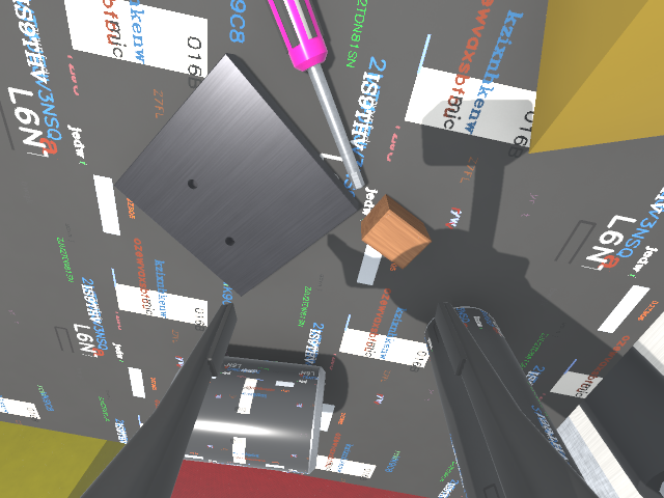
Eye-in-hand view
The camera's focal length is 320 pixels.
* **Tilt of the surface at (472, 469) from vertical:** 0°
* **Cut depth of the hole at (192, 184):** 0.2in
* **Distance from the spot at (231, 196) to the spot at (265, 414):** 5.8in
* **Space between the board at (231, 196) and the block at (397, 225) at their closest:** 0.4in
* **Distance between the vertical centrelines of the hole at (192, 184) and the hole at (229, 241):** 1.6in
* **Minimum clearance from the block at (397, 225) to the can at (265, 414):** 4.3in
